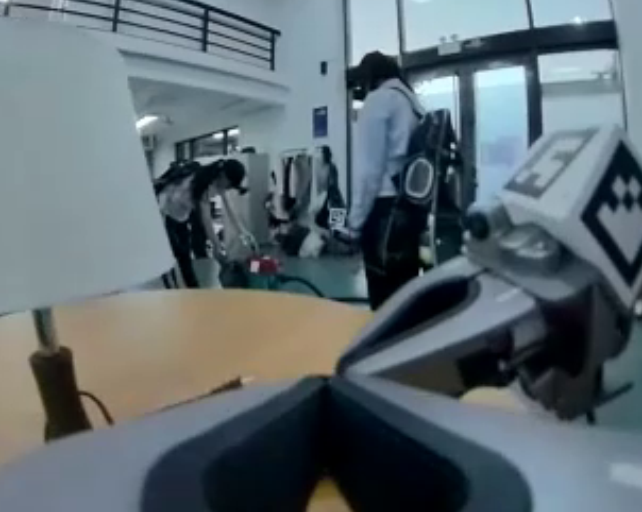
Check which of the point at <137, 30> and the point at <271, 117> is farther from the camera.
the point at <271, 117>

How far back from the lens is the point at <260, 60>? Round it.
14 ft

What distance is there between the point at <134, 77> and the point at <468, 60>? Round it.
12 ft

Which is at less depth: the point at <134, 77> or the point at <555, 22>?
the point at <555, 22>

